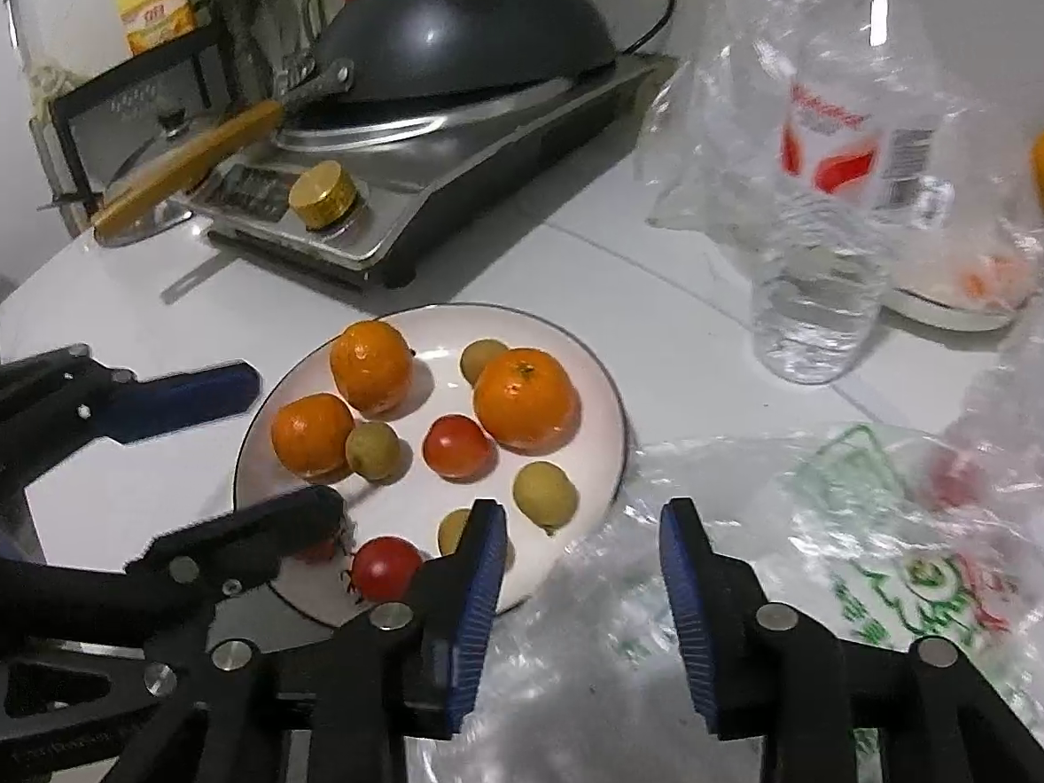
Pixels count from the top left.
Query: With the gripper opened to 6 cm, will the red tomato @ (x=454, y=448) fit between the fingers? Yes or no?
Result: Yes.
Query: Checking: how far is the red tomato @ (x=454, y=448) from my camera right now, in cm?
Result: Approximately 22.2 cm.
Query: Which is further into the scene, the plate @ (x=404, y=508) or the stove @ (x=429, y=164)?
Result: The stove.
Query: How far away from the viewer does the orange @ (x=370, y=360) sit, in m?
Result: Roughly 0.237 m.
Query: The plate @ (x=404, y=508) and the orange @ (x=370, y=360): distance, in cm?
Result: Best guess: 6.9 cm.
